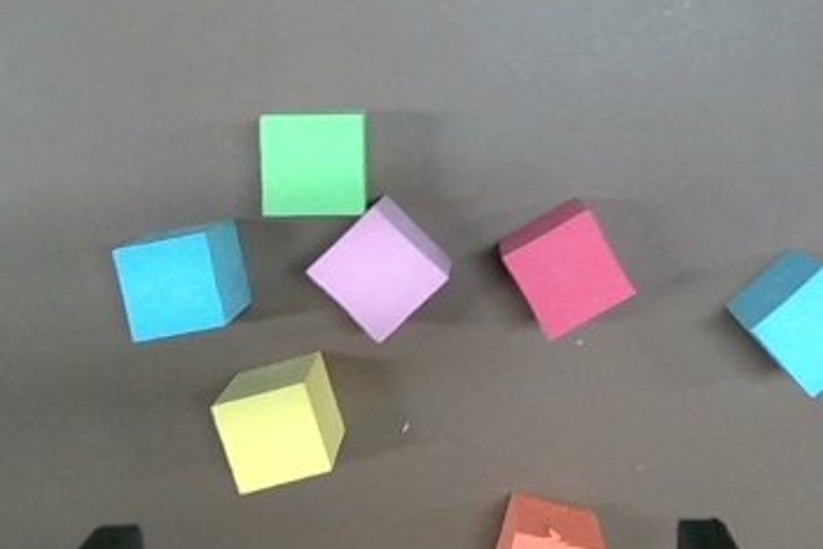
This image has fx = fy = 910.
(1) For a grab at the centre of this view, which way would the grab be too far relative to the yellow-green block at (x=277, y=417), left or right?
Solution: right
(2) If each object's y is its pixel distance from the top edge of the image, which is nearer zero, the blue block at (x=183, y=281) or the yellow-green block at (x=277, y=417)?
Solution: the blue block
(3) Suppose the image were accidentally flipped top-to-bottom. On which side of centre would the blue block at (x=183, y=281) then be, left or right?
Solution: left
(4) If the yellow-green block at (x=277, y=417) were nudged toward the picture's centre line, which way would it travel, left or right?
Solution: right
